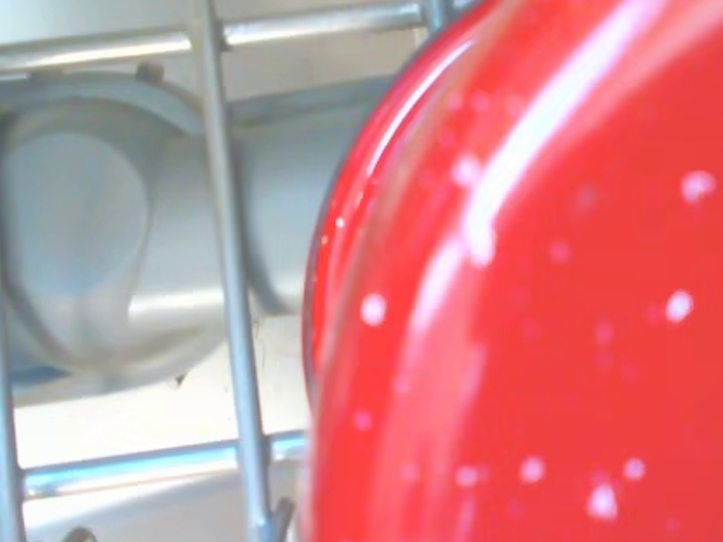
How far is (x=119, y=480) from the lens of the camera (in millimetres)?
139

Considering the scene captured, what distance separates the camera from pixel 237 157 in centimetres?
14.9

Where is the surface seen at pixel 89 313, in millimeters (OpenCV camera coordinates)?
(-38, 6, 149)

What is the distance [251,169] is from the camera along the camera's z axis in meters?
0.148

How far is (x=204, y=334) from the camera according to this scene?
15.8 centimetres

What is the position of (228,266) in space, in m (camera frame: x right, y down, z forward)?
(-0.018, -0.001, 0.141)

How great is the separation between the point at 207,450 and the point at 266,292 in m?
0.023

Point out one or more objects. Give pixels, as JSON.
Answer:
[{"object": "grey rack wires", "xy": [216, 264]}]

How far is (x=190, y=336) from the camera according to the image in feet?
0.518

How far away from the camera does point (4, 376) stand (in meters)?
0.141

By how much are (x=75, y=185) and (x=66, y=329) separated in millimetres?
20

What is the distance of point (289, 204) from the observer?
14.6cm

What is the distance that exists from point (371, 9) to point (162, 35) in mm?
29

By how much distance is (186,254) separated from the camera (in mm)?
148

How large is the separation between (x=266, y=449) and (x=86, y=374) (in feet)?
0.119
